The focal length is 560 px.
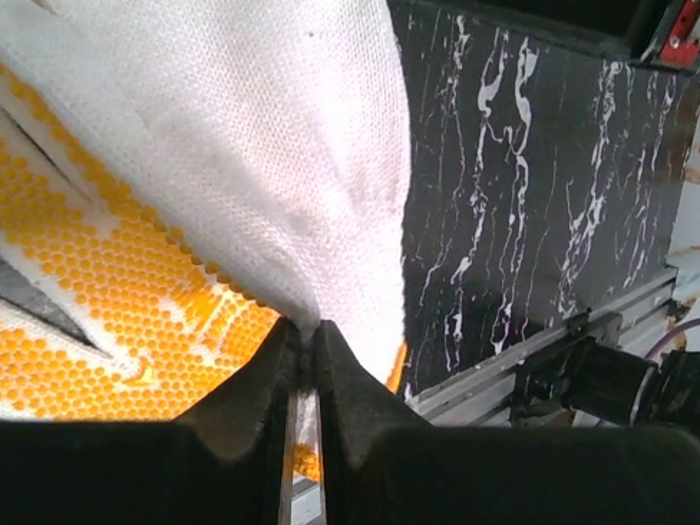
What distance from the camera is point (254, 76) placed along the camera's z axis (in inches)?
6.41

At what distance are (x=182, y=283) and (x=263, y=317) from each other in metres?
0.040

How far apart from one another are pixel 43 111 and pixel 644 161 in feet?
1.760

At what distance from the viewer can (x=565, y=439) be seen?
0.034 meters

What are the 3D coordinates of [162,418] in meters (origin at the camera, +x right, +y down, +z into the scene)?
(-0.069, 0.058, 0.204)

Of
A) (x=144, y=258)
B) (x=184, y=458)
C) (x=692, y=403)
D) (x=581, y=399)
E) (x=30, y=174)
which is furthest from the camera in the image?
(x=581, y=399)

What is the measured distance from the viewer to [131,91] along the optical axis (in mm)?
143

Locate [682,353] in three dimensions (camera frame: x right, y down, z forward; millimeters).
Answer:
(265, 73, 466)

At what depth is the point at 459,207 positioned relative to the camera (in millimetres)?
332

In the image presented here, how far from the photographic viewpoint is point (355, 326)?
0.157 meters

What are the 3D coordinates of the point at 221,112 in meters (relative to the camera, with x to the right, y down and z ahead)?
(-0.036, -0.042, 0.157)

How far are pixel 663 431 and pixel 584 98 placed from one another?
42.9cm

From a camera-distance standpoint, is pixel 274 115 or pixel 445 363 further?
pixel 445 363

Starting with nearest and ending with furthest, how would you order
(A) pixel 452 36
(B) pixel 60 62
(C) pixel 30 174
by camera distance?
(B) pixel 60 62 < (C) pixel 30 174 < (A) pixel 452 36

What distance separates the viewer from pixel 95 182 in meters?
0.171

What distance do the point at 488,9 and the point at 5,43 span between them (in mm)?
128

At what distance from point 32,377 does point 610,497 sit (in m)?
0.181

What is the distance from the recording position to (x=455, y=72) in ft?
0.977

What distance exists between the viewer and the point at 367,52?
18.1cm

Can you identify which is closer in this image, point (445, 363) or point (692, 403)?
point (445, 363)

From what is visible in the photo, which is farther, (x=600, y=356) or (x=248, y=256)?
(x=600, y=356)

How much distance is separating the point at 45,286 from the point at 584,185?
0.407 m

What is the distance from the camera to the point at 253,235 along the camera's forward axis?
137mm
